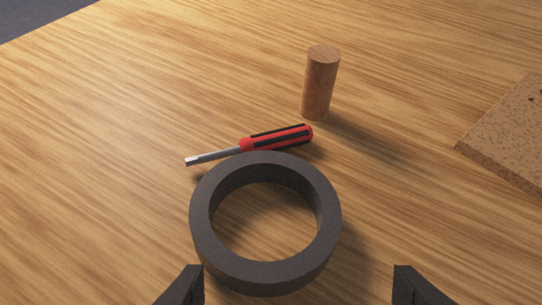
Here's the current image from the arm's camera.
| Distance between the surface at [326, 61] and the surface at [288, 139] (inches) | 2.8 inches |
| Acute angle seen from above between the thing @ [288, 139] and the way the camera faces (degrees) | 66° |
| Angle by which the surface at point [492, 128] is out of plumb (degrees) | 90° |
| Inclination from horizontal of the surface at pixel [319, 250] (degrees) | 0° |
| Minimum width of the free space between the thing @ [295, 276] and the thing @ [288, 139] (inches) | 0.3 inches |
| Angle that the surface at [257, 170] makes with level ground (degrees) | 90° |
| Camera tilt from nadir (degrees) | 42° |
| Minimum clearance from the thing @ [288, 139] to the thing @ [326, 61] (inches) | 0.8 inches |
